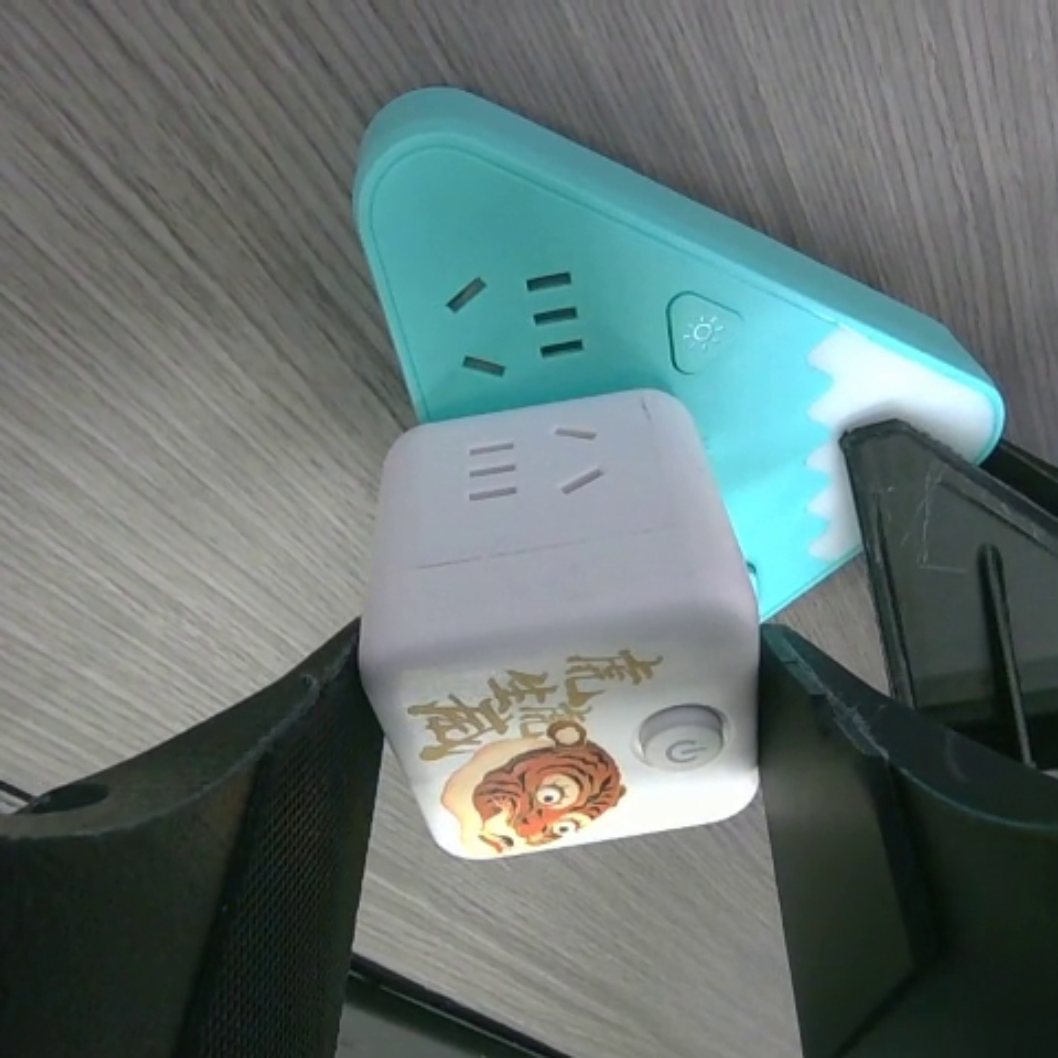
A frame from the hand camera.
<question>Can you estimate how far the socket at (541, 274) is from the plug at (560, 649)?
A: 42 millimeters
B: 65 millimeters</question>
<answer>B: 65 millimeters</answer>
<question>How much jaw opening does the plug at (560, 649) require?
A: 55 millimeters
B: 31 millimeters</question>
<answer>A: 55 millimeters</answer>
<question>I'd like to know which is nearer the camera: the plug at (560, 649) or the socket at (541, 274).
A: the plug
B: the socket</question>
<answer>A: the plug</answer>
